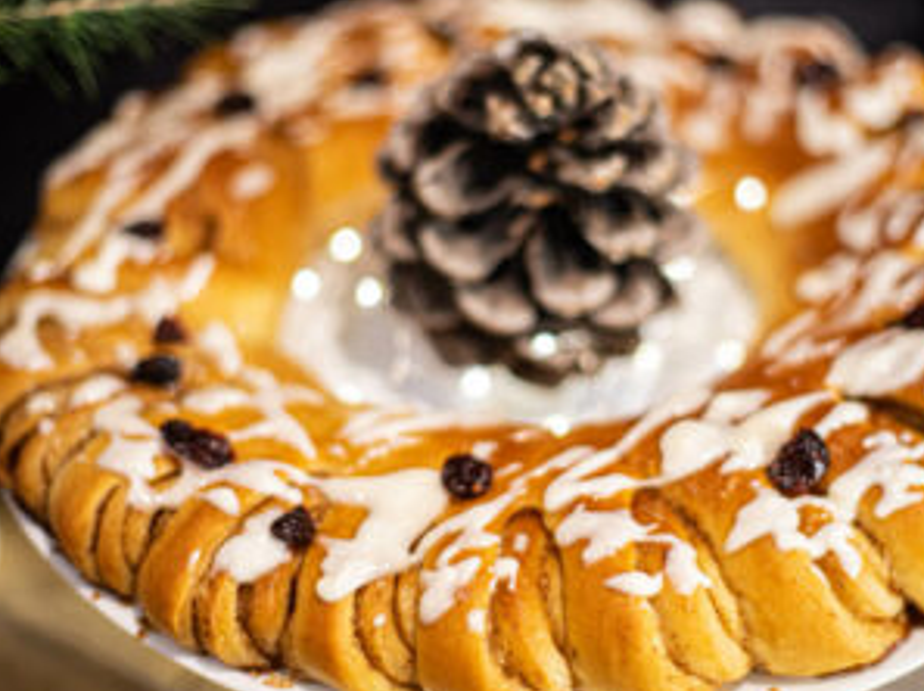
The baked bread ring is less than 40 cm from camera, true?
A) No B) Yes
A
the camera and point x=266, y=256 less than 50 cm apart?
A) No B) Yes
A
Can you tell me which is farther away, point x=835, y=219 or point x=770, y=645?
A) point x=835, y=219 B) point x=770, y=645
A
What is the depth value of the pine cone?
A) 40.9 cm B) 68.3 cm C) 114.1 cm D) 190.7 cm
B
Estimate the real-world distance between the pine cone seen at x=533, y=210 and the baked bread ring seen at x=583, y=508.
A) 11.1 cm B) 21.2 cm C) 77.6 cm D) 40.6 cm
A
